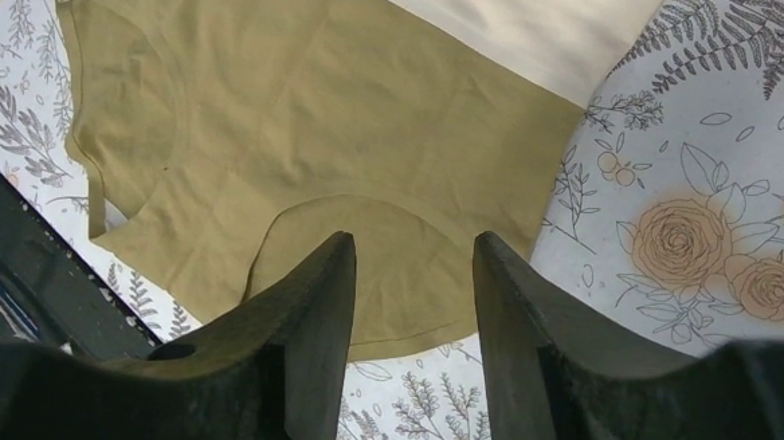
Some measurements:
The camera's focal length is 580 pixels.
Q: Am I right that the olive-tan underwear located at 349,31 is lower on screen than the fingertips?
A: no
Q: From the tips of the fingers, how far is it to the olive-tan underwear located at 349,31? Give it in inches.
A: around 7.4 inches
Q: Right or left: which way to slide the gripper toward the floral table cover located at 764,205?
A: right
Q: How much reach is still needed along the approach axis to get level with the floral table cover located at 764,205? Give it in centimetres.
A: around 6.8 centimetres
